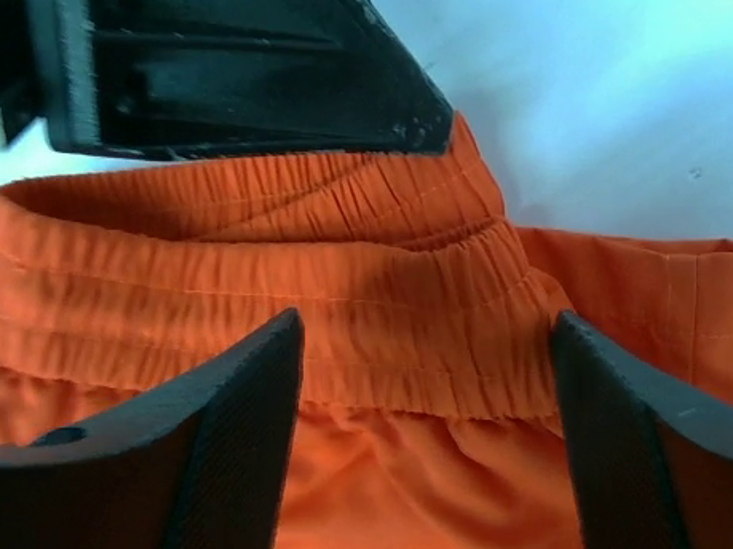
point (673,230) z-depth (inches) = 7.1
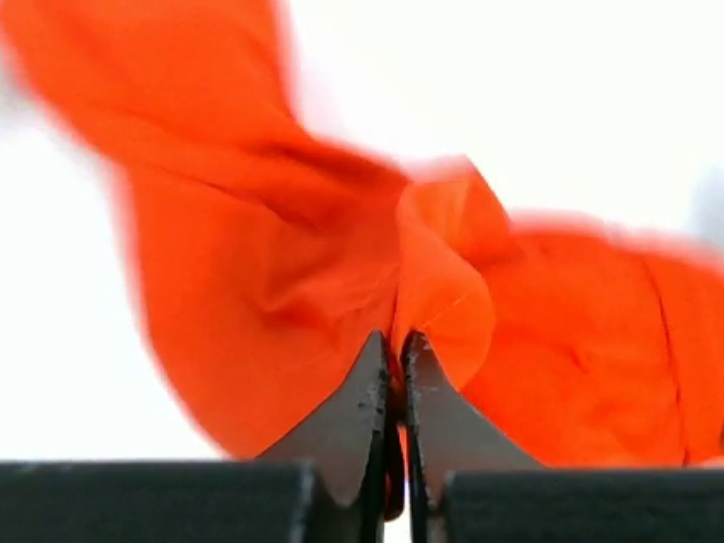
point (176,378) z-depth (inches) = 14.8
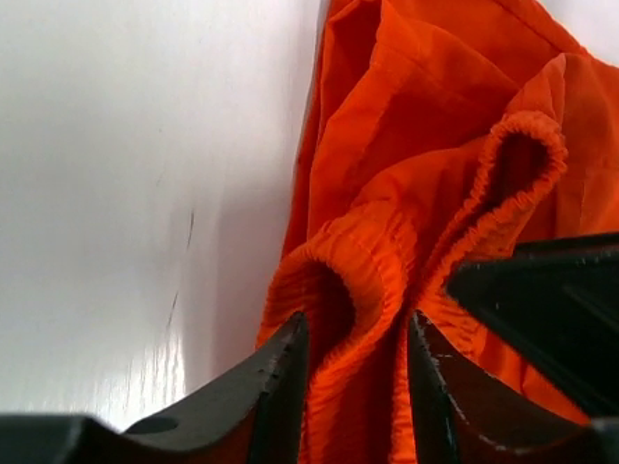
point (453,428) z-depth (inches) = 3.1
